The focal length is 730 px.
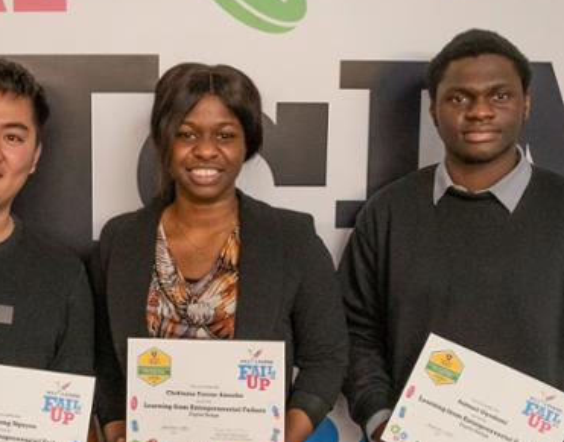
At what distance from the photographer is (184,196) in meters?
1.64

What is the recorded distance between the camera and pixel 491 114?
164 cm

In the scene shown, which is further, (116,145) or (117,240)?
(116,145)

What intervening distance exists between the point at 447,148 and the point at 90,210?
949 mm

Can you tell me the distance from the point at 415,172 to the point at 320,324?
48 centimetres

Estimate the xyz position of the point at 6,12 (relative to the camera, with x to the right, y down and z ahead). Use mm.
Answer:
(-721, -544, 1905)

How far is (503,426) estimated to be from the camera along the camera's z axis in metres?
1.54

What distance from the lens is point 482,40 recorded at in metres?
1.72

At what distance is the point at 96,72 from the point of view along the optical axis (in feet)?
6.35

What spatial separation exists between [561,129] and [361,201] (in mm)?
579

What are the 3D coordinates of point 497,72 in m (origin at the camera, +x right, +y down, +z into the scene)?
(0.47, -0.33, 1.66)

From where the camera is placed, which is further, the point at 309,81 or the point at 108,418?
the point at 309,81

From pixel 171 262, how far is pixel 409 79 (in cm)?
87

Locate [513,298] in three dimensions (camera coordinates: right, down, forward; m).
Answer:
(0.50, 0.17, 1.60)

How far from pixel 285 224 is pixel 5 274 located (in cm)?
62

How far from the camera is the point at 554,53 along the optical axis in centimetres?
205

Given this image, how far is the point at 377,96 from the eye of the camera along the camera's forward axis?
6.61 ft

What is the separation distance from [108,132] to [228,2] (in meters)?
0.47

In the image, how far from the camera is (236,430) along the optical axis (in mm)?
1483

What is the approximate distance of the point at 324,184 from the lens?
2023mm

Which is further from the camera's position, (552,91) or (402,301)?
(552,91)
